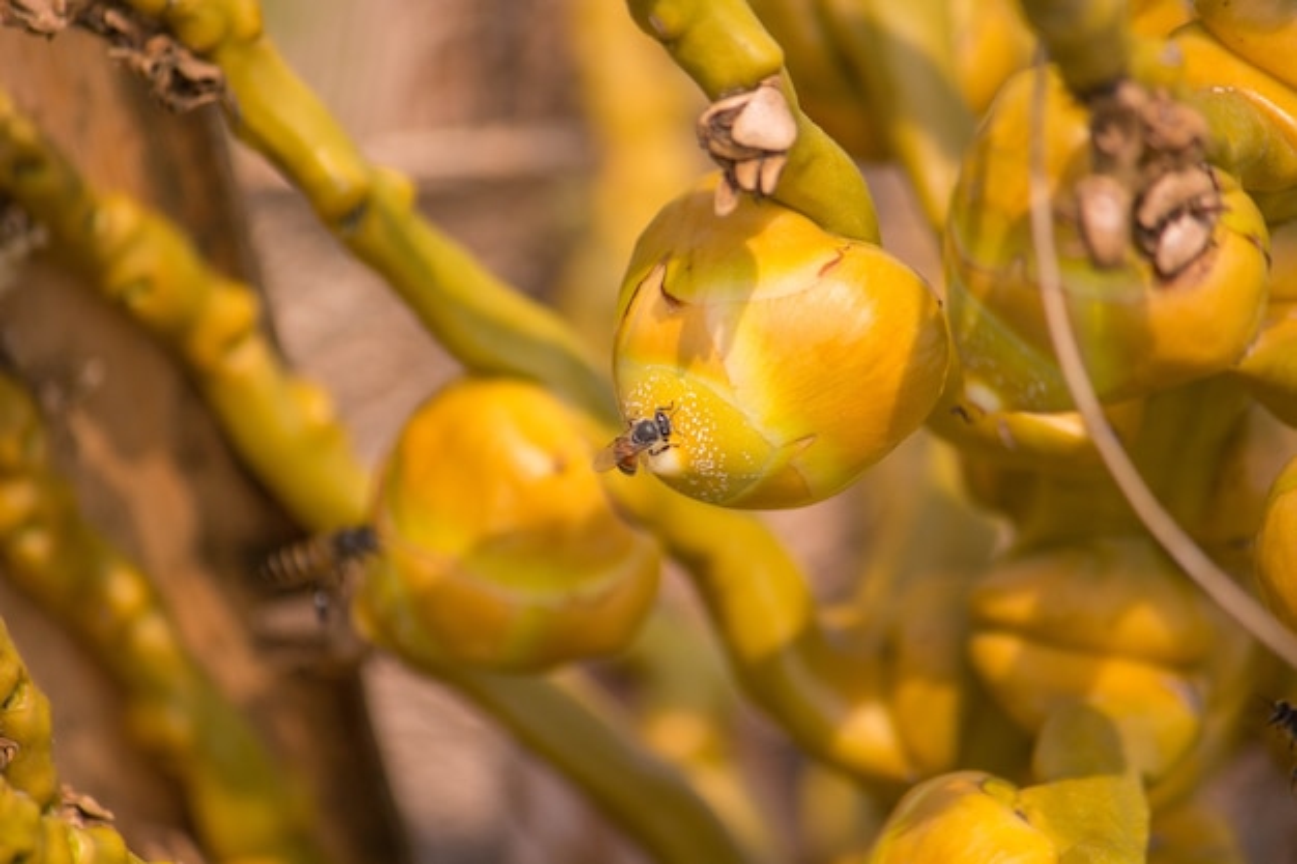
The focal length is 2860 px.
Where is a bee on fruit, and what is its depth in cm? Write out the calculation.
Position in the image: (637, 442)
Edges: (595, 469), (670, 419)
Span in the image = √((670 − 595)² + (469 − 419)²) = 90 px
Actual span ≈ 1.1 cm
Distance = focal length × actual span ÷ span in the image = 2860 × 1.1 ÷ 90 = 35.0 cm
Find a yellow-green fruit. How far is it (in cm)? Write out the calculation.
Position in the image: (771, 353)
Edges: (622, 291), (929, 411)
Span in the image = √((929 − 622)² + (411 − 291)²) = 330 px
Actual span ≈ 4.1 cm
Distance = focal length × actual span ÷ span in the image = 2860 × 4.1 ÷ 330 = 35.5 cm
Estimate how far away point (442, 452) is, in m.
0.454
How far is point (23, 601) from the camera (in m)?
0.492
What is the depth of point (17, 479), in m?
0.480
